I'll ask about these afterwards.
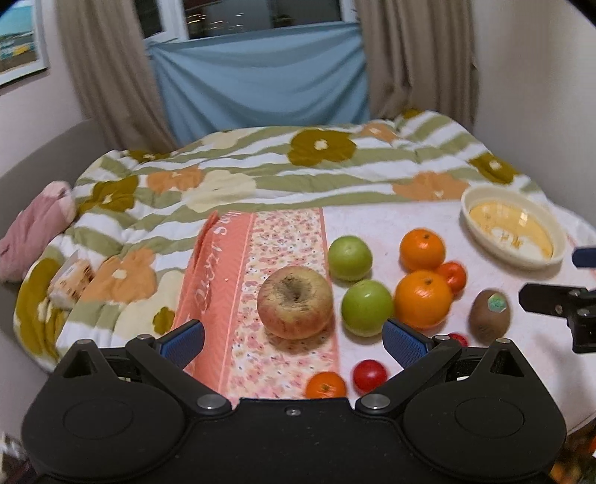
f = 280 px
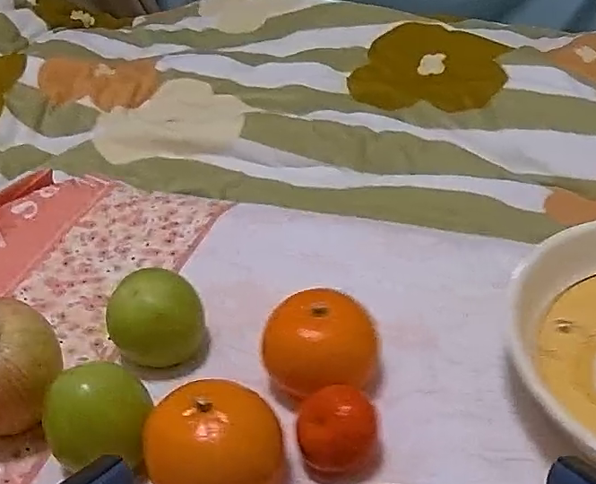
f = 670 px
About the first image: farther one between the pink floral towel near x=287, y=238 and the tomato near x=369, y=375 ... the pink floral towel
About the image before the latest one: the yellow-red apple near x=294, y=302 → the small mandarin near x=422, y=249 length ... 16.4 centimetres
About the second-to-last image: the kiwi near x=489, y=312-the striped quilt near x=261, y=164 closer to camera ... the kiwi
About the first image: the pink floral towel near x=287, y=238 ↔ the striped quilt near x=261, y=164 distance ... 67.5 centimetres
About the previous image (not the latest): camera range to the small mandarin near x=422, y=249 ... 29.5 centimetres
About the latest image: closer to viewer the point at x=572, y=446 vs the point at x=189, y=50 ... the point at x=572, y=446
